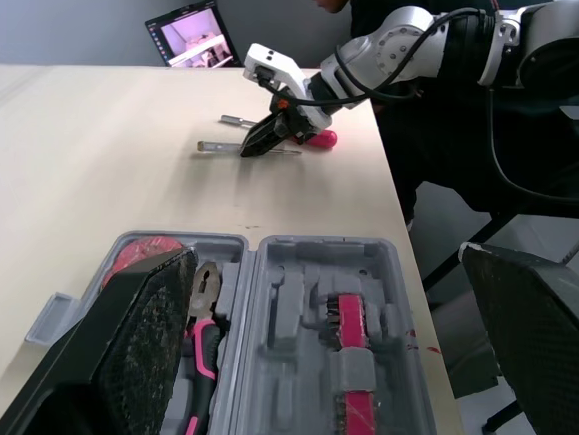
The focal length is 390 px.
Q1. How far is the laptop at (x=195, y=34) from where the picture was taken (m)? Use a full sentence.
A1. The distance from the camera to the laptop at (x=195, y=34) is 0.993 m.

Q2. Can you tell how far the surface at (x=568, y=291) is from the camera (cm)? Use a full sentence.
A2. The range from the camera to the surface at (x=568, y=291) is 6.7 cm.

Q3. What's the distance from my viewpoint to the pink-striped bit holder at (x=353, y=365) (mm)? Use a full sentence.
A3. The estimated depth of the pink-striped bit holder at (x=353, y=365) from the camera is 246 mm.

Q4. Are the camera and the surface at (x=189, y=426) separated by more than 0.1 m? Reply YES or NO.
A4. YES

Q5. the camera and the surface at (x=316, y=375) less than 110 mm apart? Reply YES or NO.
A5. NO

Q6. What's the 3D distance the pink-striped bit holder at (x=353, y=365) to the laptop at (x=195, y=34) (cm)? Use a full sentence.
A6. A string stretched from the pink-striped bit holder at (x=353, y=365) to the laptop at (x=195, y=34) would measure 97.1 cm.

